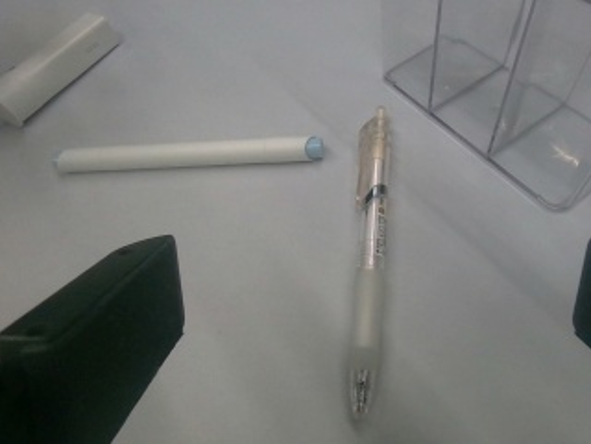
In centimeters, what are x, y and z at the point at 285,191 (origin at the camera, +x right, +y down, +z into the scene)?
(-0.5, -1.5, 20.0)

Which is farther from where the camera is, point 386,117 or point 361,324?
point 386,117

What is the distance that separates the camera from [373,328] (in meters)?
0.152

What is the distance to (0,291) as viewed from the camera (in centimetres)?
19.9

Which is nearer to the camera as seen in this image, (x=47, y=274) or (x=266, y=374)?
(x=266, y=374)

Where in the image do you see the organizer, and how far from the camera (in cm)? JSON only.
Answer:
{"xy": [569, 91], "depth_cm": 12.7}

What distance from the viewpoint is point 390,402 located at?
14.2cm

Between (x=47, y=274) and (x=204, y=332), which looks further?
(x=47, y=274)

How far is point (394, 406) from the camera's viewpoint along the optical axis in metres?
0.141

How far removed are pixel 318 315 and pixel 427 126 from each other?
11.6cm

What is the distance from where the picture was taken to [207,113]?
24.0 cm

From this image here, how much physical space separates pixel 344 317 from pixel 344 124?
107mm

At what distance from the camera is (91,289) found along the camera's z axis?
0.070 metres

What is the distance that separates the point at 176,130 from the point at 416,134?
0.136 metres

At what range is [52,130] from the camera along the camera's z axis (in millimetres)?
256

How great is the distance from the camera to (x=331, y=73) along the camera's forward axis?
24.2 centimetres

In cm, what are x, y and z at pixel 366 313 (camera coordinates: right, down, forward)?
(2.8, 3.6, 15.5)

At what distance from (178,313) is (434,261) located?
115mm
